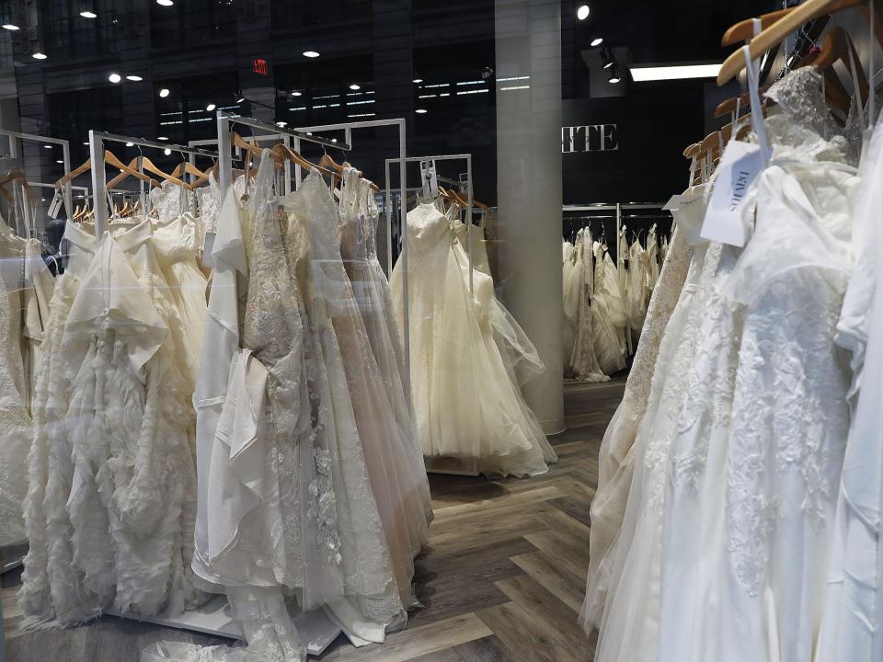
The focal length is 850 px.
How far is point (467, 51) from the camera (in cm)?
357.9
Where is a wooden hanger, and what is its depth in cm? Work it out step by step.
Pixel: (108, 162)
Opposite edges: (55, 182), (157, 181)
Size in pixels = √((157 − 55)² + (182 − 181)²) = 102 px
Real size ≈ 33.0 cm
Distance from the camera = focal length × real size / size in pixels = 850 × 33.0 / 102 = 275.0 cm
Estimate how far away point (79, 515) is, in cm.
291.1
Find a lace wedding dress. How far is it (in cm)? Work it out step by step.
Pixel: (628, 429)
Opposite edges: (584, 624), (676, 212)
Size in pixels = √((676 − 584)² + (624 − 212)²) = 422 px
Real size ≈ 145.1 cm
Distance from the camera = focal length × real size / size in pixels = 850 × 145.1 / 422 = 292.3 cm
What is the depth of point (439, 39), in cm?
344.8
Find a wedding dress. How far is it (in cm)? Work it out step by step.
Pixel: (377, 374)
Opposite edges: (344, 172), (414, 602)
Size in pixels = √((414 − 344)² + (602 − 172)²) = 436 px
Real size ≈ 172.5 cm
Distance from the camera = focal length × real size / size in pixels = 850 × 172.5 / 436 = 336.3 cm
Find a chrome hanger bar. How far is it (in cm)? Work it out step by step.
Pixel: (282, 131)
Opposite edges: (218, 114), (351, 148)
Size in pixels = √((351 − 218)² + (148 − 114)²) = 137 px
Real size ≈ 49.1 cm
Distance from the camera = focal length × real size / size in pixels = 850 × 49.1 / 137 = 304.6 cm
